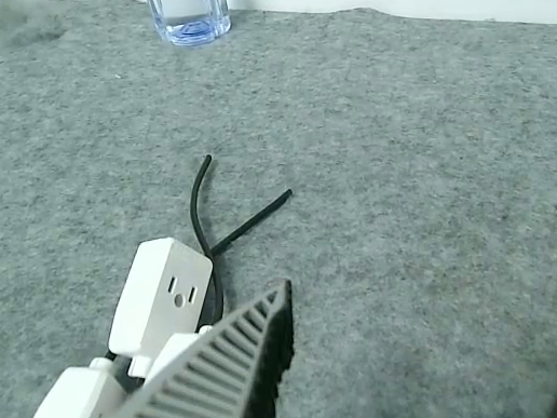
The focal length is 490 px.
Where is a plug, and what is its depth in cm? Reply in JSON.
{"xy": [163, 296], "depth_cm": 20.2}
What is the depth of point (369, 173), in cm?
29.4
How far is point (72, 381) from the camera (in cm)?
18.2
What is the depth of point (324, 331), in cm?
22.3
